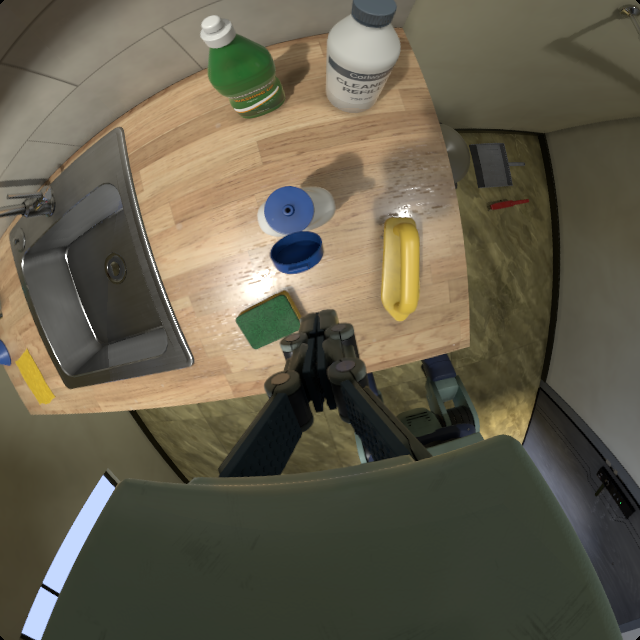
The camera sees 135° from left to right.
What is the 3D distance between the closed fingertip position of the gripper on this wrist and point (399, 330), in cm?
32.4

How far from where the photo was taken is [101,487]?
3.960 feet

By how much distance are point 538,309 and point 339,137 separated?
1.782 metres

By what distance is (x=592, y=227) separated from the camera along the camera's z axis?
85.6 centimetres

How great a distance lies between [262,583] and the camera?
0.025 metres

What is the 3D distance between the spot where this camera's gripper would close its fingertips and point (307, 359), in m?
0.047

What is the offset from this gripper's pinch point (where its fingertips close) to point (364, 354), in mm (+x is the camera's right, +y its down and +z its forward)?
(79, 50, 311)

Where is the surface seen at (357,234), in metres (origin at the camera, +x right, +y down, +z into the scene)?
(0.058, -0.132, 0.403)

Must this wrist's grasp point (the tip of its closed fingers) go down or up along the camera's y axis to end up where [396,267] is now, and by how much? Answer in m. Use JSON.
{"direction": "up", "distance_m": 0.090}

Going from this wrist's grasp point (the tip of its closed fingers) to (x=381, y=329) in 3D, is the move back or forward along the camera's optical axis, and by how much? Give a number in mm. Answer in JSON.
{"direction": "forward", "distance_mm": 292}

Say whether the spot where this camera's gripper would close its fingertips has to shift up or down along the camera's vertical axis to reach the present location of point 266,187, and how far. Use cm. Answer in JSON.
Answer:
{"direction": "up", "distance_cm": 21.5}

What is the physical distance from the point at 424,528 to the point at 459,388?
81.1 centimetres

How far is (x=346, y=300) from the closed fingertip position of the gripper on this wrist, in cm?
28.0

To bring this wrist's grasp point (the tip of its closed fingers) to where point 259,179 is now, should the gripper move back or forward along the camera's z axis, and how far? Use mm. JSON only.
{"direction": "forward", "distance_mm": 201}

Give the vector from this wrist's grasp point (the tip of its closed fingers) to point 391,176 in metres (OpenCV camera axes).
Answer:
(0.109, -0.233, 0.197)

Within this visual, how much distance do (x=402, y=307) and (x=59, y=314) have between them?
0.905 metres

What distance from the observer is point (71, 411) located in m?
0.586

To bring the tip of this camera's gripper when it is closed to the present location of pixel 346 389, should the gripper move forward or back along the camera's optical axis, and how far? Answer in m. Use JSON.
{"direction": "back", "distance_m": 0.074}

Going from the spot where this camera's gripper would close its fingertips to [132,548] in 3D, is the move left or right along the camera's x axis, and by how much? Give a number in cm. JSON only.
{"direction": "left", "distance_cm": 3.7}

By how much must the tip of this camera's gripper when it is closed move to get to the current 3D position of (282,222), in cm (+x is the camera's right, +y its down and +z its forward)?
(-3.1, -8.9, 3.5)
